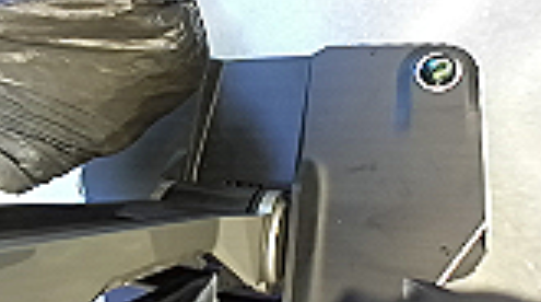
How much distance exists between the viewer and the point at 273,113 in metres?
0.495

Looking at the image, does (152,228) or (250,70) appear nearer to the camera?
(152,228)

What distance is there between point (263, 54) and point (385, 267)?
23.71 inches

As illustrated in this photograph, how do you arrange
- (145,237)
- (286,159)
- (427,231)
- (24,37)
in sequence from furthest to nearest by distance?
1. (286,159)
2. (427,231)
3. (24,37)
4. (145,237)

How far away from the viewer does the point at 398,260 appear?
0.356 metres

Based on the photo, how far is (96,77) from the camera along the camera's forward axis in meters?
0.307

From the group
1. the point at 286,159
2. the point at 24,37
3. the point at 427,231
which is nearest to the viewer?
the point at 24,37

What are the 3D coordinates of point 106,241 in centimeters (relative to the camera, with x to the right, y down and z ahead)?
(-9.5, 5.2, 17.1)

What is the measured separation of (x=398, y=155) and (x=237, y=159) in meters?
0.242

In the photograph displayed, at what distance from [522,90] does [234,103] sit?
57.4cm

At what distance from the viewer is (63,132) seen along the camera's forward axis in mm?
324

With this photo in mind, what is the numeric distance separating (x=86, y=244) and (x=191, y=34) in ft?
0.877

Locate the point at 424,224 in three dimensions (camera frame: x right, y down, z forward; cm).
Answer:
(18.6, 8.9, 35.9)

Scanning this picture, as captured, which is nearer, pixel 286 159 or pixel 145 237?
pixel 145 237

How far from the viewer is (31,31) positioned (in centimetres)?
27.4

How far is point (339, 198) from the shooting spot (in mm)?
388

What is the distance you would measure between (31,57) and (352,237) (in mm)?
396

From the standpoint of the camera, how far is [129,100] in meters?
0.340

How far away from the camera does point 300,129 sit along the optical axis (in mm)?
466

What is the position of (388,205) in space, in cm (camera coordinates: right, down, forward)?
(14.7, 6.8, 37.1)

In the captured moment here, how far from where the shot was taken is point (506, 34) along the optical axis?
2.024 ft

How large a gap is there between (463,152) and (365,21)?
0.459 metres

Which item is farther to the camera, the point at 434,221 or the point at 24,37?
the point at 434,221
